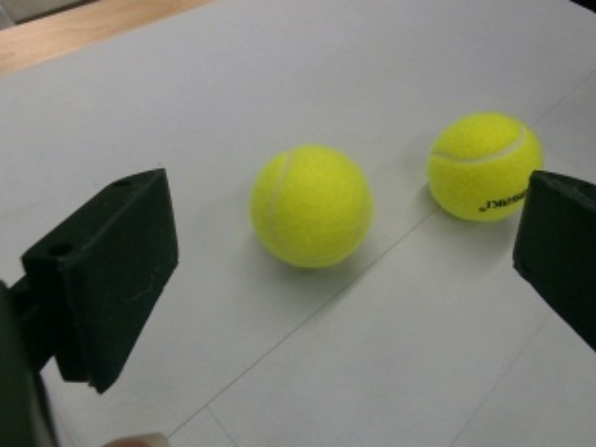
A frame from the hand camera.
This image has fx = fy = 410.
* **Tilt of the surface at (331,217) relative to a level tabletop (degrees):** 44°
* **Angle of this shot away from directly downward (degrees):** 35°
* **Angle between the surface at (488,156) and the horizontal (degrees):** 39°
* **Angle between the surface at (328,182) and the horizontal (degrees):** 18°
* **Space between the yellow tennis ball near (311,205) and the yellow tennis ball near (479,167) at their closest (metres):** 0.055 m
